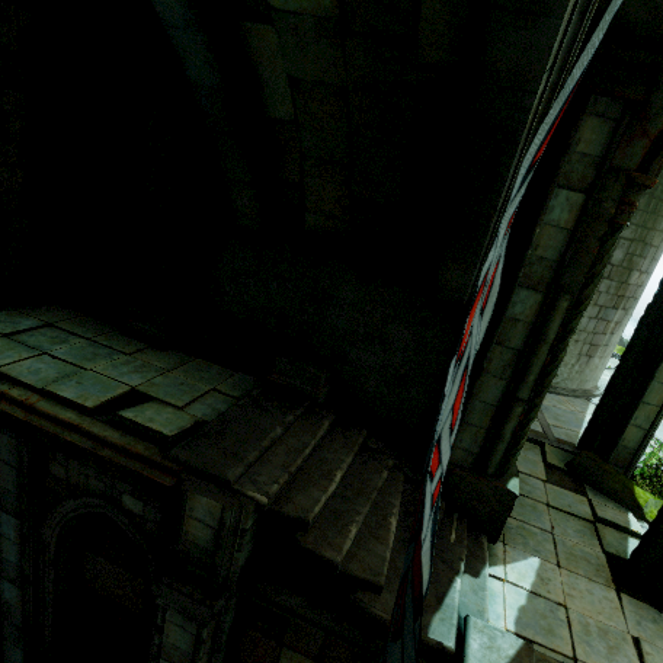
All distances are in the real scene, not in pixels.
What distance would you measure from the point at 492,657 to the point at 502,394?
3105 mm

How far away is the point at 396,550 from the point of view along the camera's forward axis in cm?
553

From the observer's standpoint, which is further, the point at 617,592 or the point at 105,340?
the point at 105,340

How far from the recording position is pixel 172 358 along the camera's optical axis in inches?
303

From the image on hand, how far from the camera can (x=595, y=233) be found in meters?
5.62

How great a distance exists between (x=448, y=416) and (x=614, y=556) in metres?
6.72

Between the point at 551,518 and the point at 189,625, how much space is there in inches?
237

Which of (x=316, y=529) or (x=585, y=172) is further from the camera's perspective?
(x=585, y=172)

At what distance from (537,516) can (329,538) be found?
4467mm

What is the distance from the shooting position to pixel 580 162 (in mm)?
5472

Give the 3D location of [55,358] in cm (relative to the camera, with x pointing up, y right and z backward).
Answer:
(-43, -407, -682)

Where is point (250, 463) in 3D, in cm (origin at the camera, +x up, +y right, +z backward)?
(-157, -96, -535)

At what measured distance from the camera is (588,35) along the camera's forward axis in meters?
5.38

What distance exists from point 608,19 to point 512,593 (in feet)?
21.3

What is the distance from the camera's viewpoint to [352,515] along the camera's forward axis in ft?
18.1

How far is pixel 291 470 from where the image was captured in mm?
5511

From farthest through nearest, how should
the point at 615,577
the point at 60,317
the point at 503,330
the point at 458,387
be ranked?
the point at 60,317, the point at 615,577, the point at 503,330, the point at 458,387

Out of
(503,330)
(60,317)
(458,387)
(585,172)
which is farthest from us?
(60,317)

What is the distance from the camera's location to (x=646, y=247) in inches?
524

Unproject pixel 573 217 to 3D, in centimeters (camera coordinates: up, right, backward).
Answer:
(131, 283, -560)

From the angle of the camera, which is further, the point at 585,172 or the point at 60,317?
the point at 60,317

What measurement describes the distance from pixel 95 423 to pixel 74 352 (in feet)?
6.87

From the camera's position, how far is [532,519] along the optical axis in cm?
757
